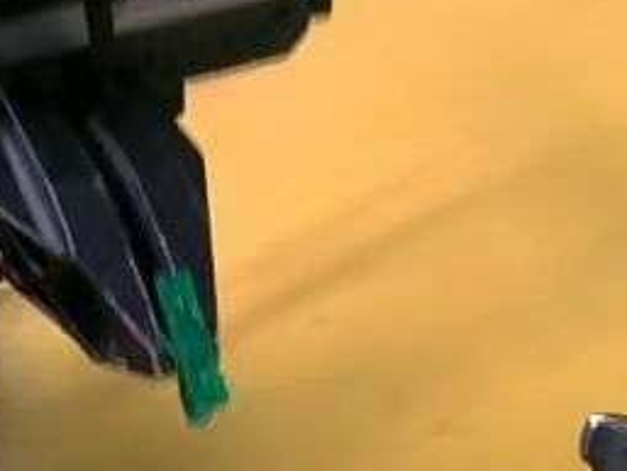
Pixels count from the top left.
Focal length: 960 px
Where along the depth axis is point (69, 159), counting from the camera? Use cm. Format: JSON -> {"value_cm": 17.7}
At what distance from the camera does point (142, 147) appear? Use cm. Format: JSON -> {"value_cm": 18.4}
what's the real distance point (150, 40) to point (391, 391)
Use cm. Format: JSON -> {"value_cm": 16.0}
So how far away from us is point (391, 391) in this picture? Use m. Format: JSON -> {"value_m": 0.314}
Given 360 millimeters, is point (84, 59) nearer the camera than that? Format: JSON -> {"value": true}
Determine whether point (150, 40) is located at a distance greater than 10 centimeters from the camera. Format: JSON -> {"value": true}
